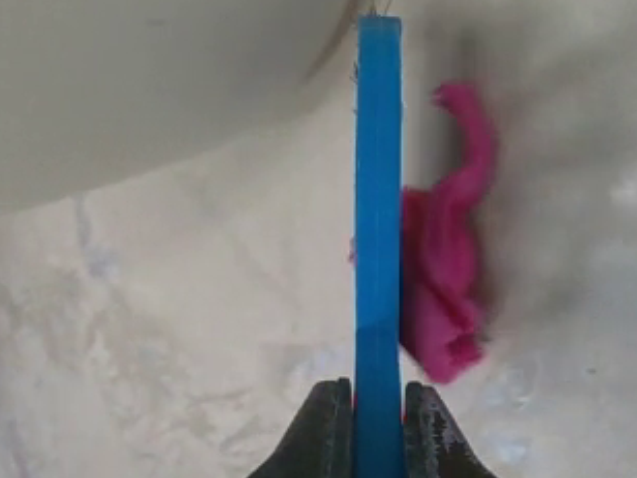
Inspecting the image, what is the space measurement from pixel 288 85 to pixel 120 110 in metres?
0.060

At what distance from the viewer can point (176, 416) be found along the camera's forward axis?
1.295 feet

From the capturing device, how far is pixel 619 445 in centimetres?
21.4

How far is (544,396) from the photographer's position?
22.9 cm

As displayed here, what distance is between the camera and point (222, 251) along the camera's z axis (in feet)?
1.092

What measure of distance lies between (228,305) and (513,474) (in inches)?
5.30

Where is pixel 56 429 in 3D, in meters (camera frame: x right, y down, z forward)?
(-0.146, 0.108, 0.512)

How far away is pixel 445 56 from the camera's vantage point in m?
0.229

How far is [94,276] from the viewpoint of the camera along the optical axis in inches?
16.64

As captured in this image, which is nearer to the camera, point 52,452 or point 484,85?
point 484,85

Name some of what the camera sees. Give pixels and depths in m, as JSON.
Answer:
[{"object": "pink paper scrap", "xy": [451, 253], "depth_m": 0.221}]

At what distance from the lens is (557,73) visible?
8.03 inches

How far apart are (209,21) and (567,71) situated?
0.264 feet

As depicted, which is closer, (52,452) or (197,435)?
(197,435)

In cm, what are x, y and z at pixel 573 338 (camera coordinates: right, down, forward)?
(6.3, 2.5, 21.7)

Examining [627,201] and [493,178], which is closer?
[627,201]

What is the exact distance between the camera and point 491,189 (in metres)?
0.227

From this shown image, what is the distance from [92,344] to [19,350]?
0.102 metres
